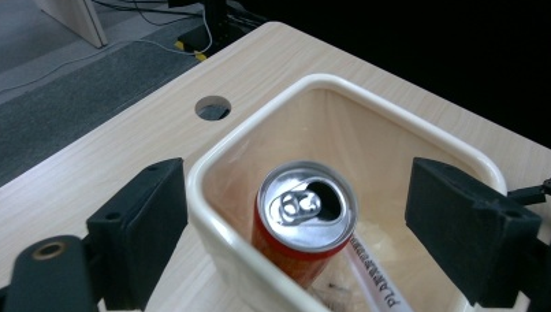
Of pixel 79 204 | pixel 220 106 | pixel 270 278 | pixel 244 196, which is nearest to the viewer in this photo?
pixel 270 278

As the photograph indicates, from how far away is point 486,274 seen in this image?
0.222 ft

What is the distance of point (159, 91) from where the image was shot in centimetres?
42.0

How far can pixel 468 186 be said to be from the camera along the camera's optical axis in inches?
3.07

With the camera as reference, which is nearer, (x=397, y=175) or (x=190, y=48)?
(x=397, y=175)

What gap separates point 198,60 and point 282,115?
140.0 centimetres

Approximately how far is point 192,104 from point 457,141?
1.055 feet

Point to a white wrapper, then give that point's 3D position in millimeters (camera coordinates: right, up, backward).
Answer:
[382, 281], at (58, -68, -160)

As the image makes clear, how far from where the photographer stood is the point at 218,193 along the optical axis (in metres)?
0.19

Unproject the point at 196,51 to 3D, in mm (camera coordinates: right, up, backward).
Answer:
(-405, 535, -1511)

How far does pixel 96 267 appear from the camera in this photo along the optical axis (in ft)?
0.21

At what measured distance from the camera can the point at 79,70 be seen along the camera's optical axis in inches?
54.24

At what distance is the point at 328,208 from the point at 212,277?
170 mm

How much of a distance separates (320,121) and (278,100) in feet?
0.20

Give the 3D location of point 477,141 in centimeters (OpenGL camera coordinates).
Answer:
(28.3, 2.0, -41.3)

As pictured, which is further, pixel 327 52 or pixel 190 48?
pixel 190 48

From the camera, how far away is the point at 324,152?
28.6 centimetres

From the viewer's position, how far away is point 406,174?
247 millimetres
